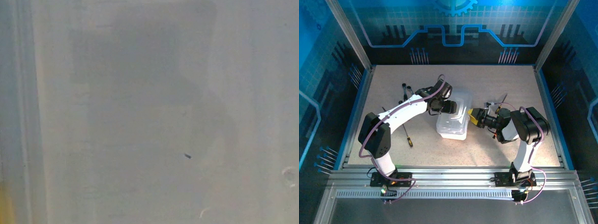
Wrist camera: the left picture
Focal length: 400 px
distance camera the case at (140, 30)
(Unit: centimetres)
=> Roughly 20.8 centimetres.
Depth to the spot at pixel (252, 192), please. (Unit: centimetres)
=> Roughly 22.8 centimetres.
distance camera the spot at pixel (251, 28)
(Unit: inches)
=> Roughly 8.5 inches.
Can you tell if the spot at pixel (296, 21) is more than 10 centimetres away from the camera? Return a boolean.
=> True
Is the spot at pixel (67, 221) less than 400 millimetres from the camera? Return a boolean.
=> True
